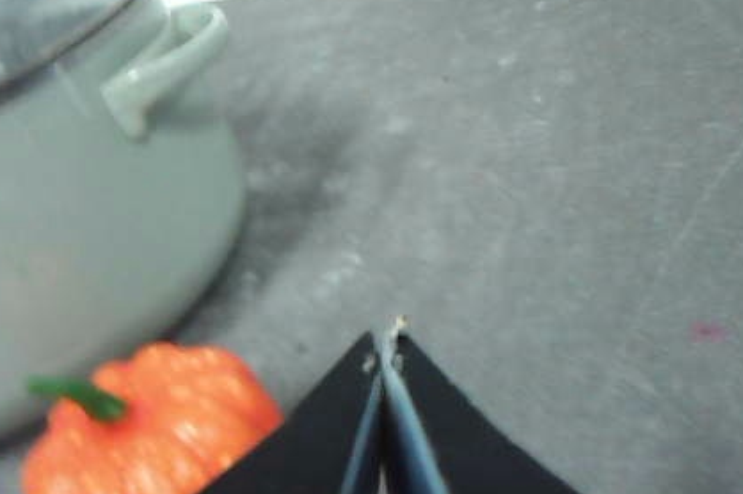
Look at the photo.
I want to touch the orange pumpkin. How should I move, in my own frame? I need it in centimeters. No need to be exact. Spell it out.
Left seven centimetres; down eight centimetres; forward nine centimetres.
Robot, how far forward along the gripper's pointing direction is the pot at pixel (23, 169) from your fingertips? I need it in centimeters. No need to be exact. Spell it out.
Sixteen centimetres.
